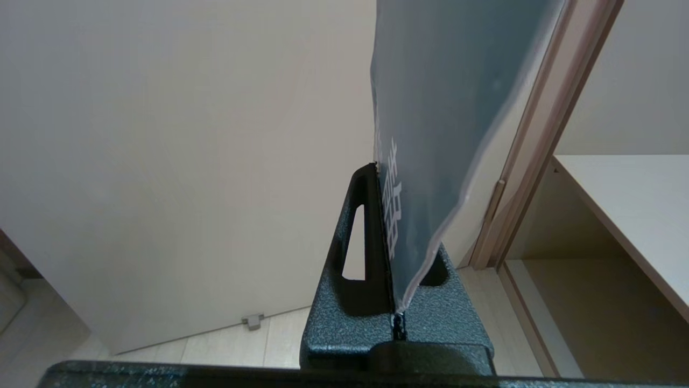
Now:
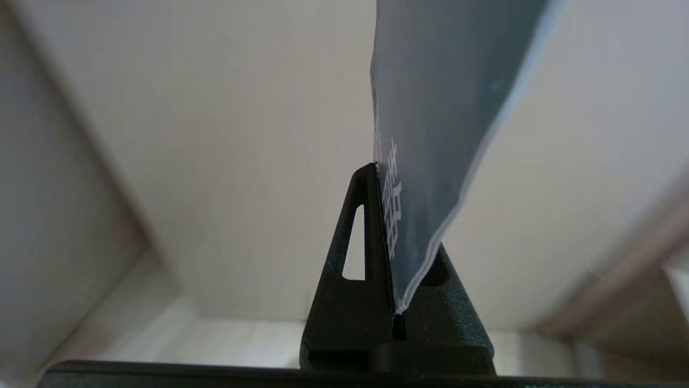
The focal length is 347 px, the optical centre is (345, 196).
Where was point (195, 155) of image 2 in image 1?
[55, 101]
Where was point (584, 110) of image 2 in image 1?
out of view
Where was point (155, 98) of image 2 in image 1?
out of view
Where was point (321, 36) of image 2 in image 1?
out of view
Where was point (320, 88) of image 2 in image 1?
out of view
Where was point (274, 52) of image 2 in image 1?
out of view
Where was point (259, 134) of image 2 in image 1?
[131, 60]
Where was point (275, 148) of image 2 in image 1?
[154, 76]
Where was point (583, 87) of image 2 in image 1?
out of view
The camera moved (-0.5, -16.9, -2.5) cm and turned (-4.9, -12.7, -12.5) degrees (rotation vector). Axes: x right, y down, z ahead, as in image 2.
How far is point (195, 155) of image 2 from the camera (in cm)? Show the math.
In image 1: (55, 101)
Lens distortion: small
Without the rotation = (55, 101) rotated by (4.9, 12.7, 12.5) degrees = (186, 36)
Parallax in y = 36 − 155 = -119 px
Pixels from centre = 36 − 196 = -160 px
Depth = (focal length × move down − pixels from centre × move ahead) / parallax = (347 × (-16.9) − (-160) × (-2.5)) / (-119) = (-5864.3 − 400) / (-119) = -6264.3 / (-119) = 52.6 cm
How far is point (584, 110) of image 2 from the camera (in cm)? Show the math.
In image 1: out of view, so can't triangulate
Estimated depth ≈ 43.6 cm
